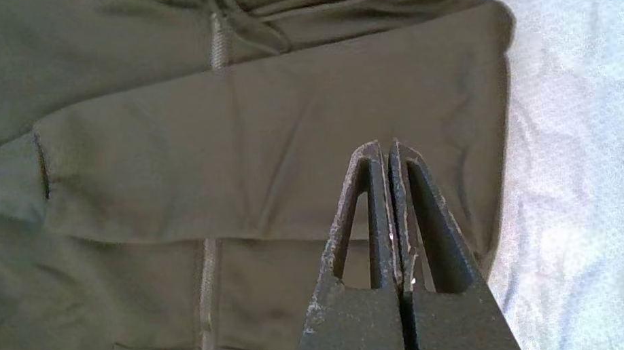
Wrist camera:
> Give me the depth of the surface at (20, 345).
About 49 centimetres.
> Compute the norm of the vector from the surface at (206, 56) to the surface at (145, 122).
Around 9 centimetres.
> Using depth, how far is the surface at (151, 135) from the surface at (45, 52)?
About 14 centimetres, straight-line.
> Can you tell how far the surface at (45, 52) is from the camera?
Depth: 47 centimetres.
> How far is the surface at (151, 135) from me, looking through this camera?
About 45 centimetres.
